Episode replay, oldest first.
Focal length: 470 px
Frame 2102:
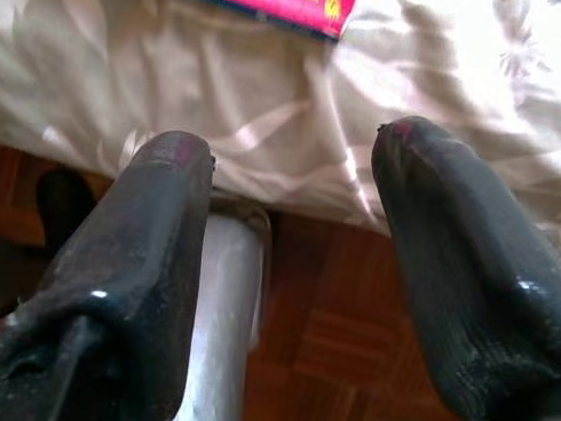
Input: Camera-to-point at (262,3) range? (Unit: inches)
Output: 8.1 in
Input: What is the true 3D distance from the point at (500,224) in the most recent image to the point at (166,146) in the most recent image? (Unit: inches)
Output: 2.2 in
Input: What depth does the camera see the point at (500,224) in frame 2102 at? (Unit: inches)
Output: 2.4 in
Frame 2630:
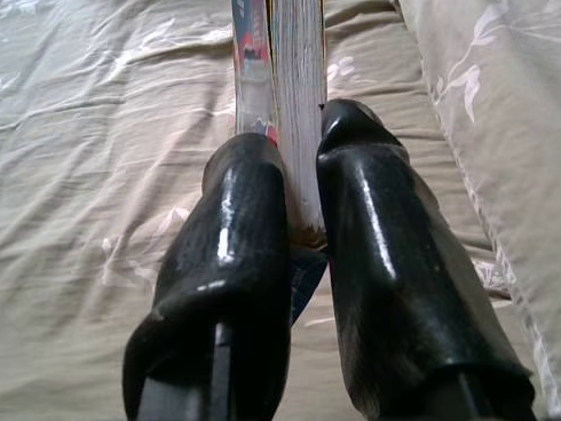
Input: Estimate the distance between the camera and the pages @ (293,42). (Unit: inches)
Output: 3.6 in
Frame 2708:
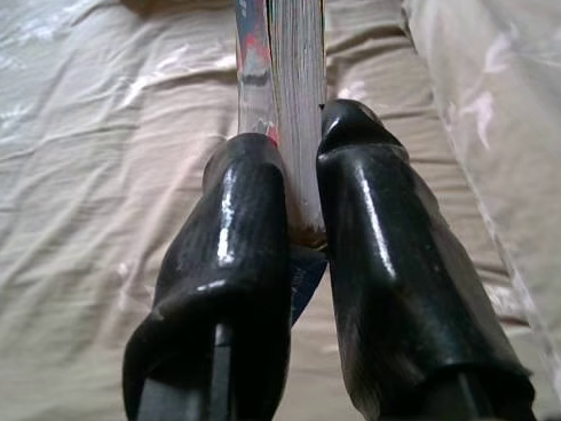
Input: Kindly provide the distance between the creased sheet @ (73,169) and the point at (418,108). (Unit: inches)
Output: 18.1 in
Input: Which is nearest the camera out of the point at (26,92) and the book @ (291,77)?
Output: The book @ (291,77)
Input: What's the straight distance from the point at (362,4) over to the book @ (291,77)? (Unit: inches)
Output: 27.9 in
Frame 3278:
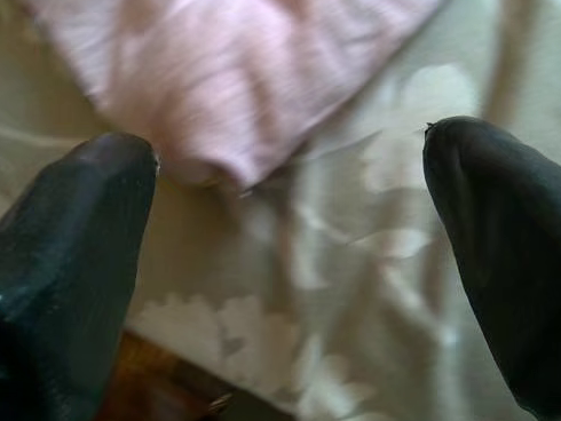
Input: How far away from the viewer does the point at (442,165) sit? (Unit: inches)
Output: 3.5 in
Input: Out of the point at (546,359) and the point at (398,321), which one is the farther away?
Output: The point at (398,321)
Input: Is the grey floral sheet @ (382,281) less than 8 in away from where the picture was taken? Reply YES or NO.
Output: YES
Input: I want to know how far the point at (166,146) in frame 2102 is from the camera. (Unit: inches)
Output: 3.1 in
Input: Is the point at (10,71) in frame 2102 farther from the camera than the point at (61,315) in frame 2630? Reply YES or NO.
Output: NO
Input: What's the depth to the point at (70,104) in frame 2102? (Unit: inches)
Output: 9.9 in
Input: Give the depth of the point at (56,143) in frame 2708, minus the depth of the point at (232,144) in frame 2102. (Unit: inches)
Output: 15.8 in
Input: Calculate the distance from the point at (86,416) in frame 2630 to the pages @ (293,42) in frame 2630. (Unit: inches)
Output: 15.8 in
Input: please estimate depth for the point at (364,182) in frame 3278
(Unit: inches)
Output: 5.2 in
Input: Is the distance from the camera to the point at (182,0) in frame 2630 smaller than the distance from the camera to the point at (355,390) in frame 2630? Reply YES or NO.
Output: NO
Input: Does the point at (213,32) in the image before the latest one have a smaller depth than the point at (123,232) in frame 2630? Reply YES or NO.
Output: NO
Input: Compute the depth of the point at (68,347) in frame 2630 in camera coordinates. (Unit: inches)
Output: 16.9 in
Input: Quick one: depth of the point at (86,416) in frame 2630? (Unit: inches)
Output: 15.3 in
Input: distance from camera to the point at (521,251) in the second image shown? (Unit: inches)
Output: 13.6 in
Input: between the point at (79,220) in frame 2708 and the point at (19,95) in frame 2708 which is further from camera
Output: The point at (19,95) in frame 2708
